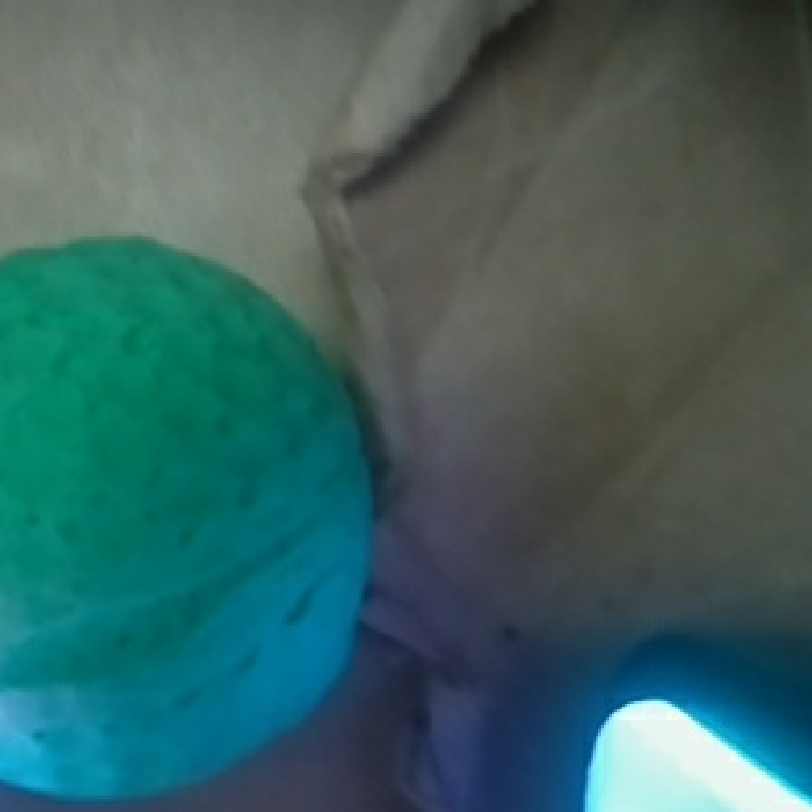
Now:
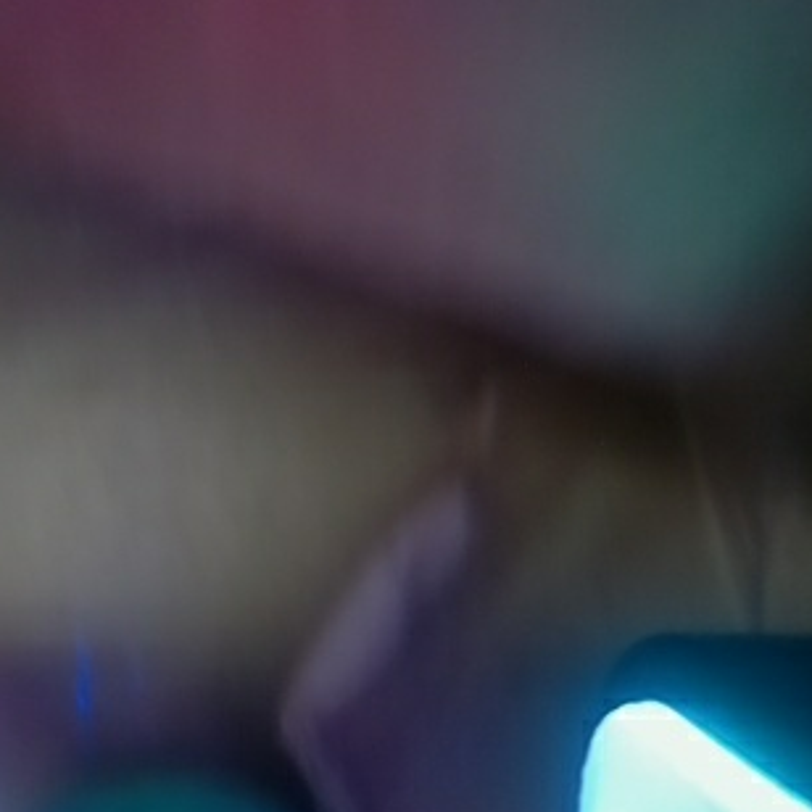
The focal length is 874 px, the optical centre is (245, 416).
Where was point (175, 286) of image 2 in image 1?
out of view
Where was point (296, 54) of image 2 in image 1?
out of view
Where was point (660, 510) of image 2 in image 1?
[763, 39]
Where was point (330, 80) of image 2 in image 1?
out of view
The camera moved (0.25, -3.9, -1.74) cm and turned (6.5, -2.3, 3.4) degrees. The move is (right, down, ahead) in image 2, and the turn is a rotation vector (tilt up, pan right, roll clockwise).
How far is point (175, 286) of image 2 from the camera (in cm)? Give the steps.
In image 1: out of view, so can't triangulate
Depth by eye ≈ 9.8 cm
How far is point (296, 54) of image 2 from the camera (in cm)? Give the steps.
In image 1: out of view, so can't triangulate
Depth by eye ≈ 9.8 cm
